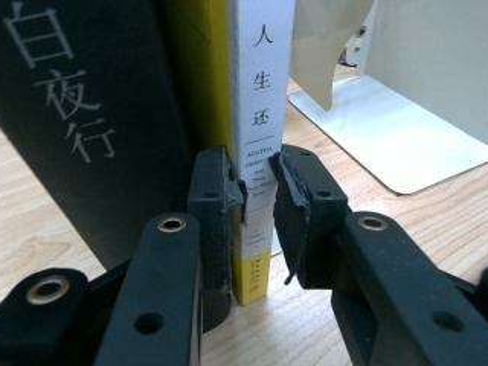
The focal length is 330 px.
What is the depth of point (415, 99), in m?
0.258
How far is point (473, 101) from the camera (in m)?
0.217
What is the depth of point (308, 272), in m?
0.086
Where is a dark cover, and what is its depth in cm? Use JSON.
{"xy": [57, 61], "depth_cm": 6.2}
